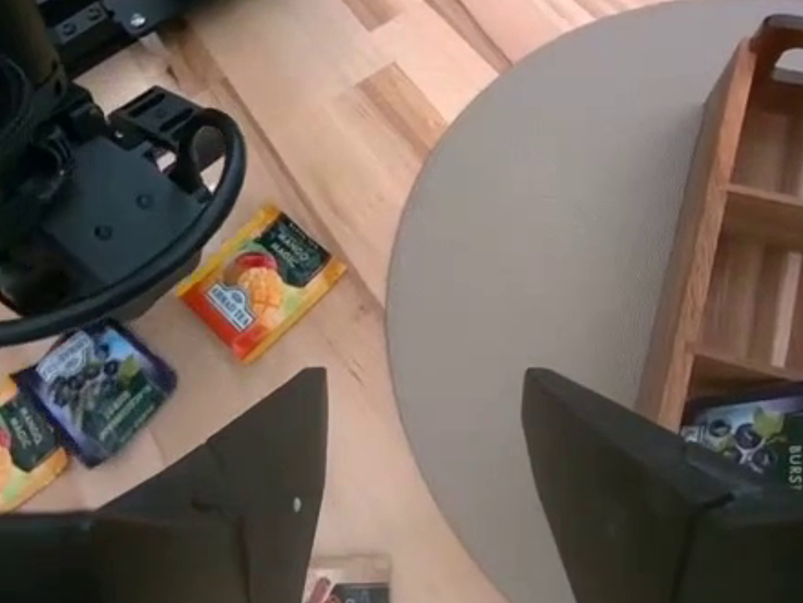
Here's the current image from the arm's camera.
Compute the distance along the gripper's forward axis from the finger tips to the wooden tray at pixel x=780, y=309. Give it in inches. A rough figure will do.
6
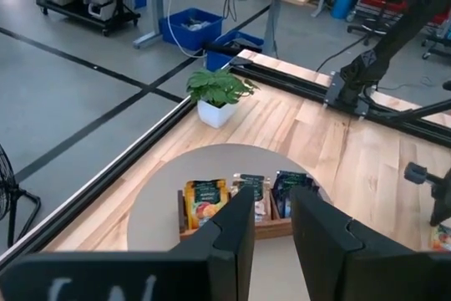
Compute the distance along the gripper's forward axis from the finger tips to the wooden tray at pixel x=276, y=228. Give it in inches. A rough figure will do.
11
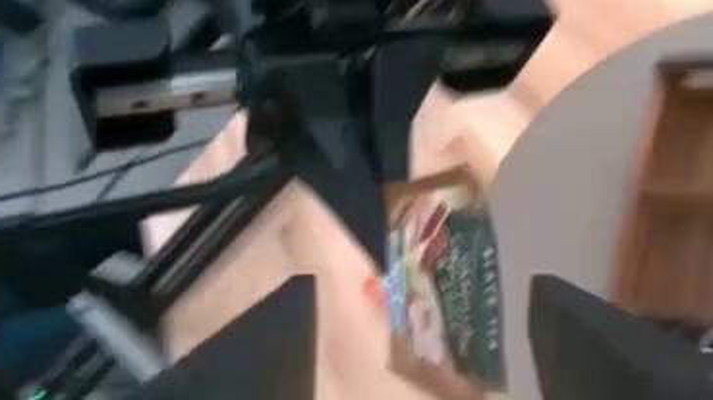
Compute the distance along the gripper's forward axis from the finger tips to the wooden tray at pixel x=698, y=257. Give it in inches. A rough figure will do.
10
